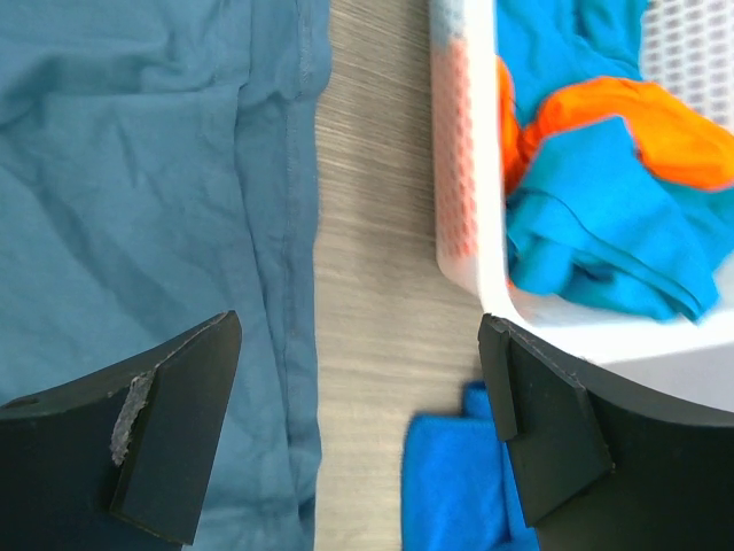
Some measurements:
Let me know the depth of the spot at 610,170. Measure in inches.
Answer: Roughly 8.7 inches from the viewpoint.
Compute the depth of the spot at 215,372 in camera coordinates. Measure in inches.
Answer: It's roughly 5.0 inches from the lens.
Could you estimate how far the spot at 708,200 is from the camera? Measure in inches.
Answer: 10.2 inches or so.
Which object has the greater depth, the spot at 562,294 or the spot at 401,38?
Answer: The spot at 401,38 is farther.
Could you check if the spot at 30,293 is closer to the camera than 4 inches? Answer yes or no.
Answer: no
